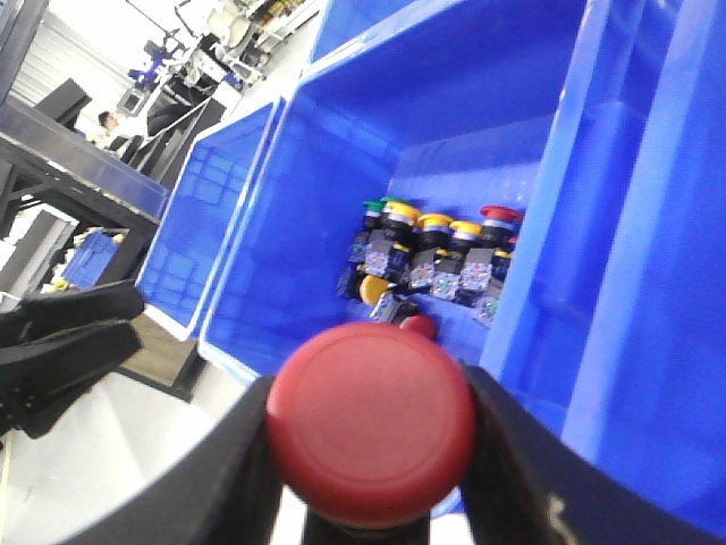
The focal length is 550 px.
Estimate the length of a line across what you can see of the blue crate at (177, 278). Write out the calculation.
True size ≈ 30.9 cm
Edge pixels: (161, 324), (239, 119)
Size in the image = √((239 − 161)² + (324 − 119)²) = 219 px
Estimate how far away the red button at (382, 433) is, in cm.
9.0
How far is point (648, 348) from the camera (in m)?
0.201
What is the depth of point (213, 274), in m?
0.623
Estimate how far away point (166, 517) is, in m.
0.068
